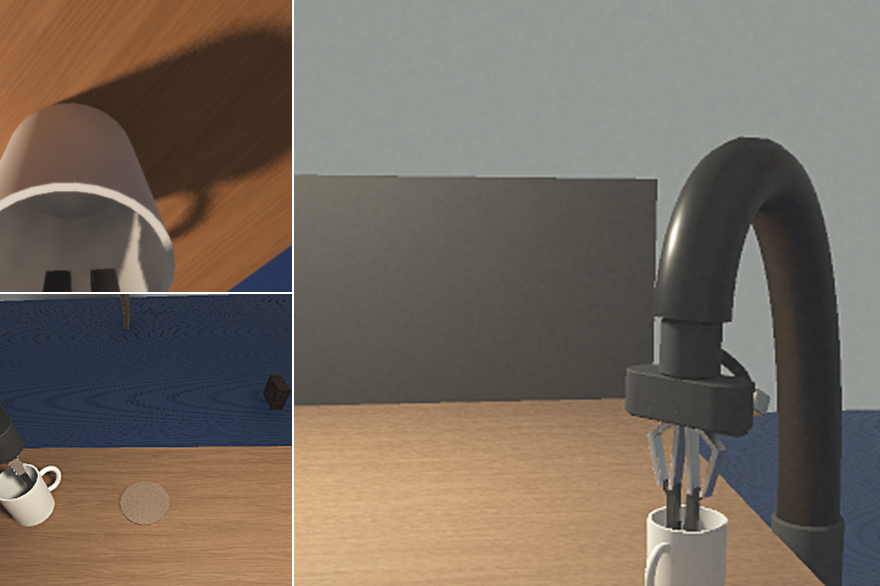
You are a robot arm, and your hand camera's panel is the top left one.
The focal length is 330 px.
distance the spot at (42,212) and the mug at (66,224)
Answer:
Close to 1.8 cm.
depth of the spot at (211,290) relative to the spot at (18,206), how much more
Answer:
7.9 cm farther.
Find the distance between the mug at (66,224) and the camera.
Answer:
It's 20.9 cm away.
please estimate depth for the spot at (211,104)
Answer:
The spot at (211,104) sits about 20.9 cm away.
